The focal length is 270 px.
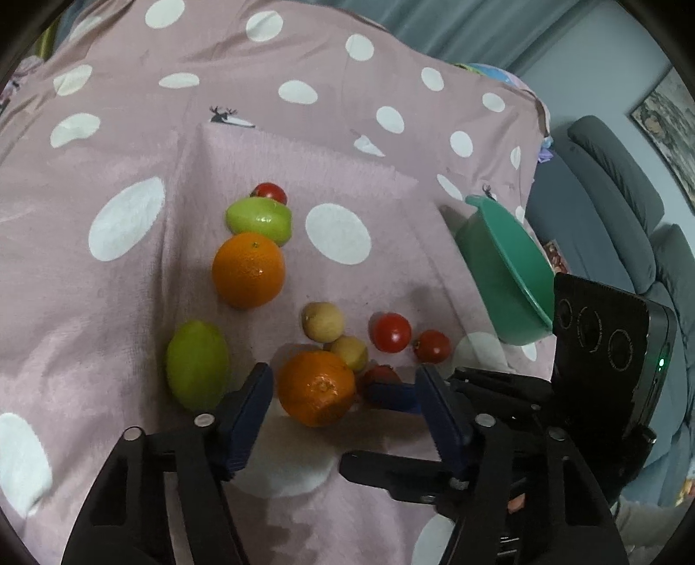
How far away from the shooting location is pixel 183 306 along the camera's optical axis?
0.463 feet

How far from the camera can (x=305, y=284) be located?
20.0cm

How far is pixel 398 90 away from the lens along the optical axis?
442 millimetres

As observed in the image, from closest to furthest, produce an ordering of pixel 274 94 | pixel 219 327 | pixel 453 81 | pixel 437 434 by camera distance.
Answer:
1. pixel 437 434
2. pixel 219 327
3. pixel 274 94
4. pixel 453 81

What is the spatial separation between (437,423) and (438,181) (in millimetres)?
463

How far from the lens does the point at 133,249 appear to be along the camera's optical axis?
0.392 ft

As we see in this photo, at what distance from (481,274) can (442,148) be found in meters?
0.413

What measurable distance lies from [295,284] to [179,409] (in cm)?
11.9

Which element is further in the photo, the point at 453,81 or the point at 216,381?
the point at 453,81

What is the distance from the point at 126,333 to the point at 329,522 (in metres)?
0.138

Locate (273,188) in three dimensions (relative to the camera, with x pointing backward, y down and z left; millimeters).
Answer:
(-201, -88, 59)

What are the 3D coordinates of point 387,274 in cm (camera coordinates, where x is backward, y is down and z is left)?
(-24.7, -2.1, -3.9)

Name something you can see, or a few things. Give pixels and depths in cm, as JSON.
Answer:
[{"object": "green fruit", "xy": [197, 364], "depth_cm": 10.9}]

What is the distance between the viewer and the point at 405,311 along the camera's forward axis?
23.3 centimetres

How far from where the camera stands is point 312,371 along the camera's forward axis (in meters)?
0.133

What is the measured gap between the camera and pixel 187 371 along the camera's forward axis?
0.344ft

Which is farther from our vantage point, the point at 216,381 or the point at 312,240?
the point at 312,240

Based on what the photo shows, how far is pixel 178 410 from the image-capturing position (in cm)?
10.6
